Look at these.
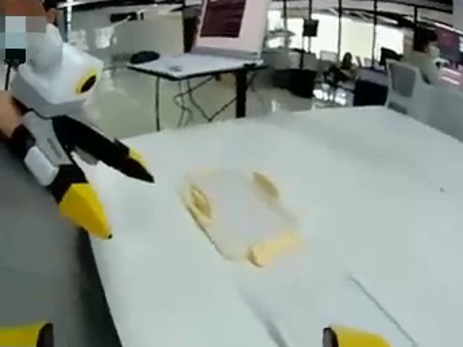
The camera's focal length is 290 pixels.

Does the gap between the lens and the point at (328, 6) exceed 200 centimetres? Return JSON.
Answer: {"result": true}
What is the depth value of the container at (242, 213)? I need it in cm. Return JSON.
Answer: {"result_cm": 36.9}
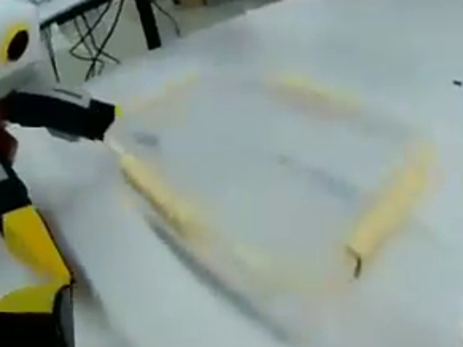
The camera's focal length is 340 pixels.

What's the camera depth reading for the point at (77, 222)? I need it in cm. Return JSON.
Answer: {"result_cm": 26.2}
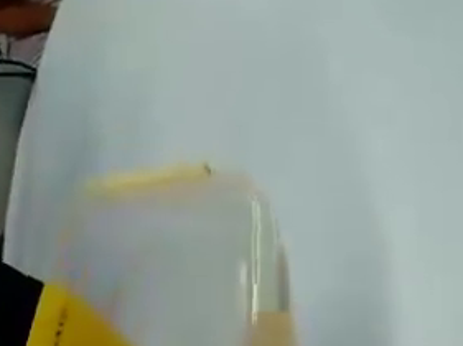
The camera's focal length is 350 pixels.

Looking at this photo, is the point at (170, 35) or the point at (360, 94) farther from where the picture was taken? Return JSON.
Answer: {"result": "point at (170, 35)"}
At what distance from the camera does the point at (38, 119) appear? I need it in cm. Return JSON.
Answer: {"result_cm": 30.8}
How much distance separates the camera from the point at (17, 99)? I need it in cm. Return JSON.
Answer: {"result_cm": 33.0}
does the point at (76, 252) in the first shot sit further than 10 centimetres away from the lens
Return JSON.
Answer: {"result": true}
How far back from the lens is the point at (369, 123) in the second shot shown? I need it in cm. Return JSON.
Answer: {"result_cm": 29.0}
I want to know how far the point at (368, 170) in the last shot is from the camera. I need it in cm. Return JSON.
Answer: {"result_cm": 20.9}
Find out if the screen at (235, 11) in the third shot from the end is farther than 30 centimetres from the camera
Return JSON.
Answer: {"result": true}
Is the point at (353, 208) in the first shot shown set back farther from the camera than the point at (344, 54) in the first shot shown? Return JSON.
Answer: {"result": false}
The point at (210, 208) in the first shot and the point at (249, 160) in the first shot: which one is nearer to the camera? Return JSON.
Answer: {"result": "point at (210, 208) in the first shot"}
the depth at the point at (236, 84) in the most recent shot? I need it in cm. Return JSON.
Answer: {"result_cm": 26.1}
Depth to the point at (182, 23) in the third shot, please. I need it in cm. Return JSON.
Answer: {"result_cm": 31.2}
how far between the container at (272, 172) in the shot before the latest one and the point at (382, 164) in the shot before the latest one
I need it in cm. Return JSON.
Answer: {"result_cm": 8.7}
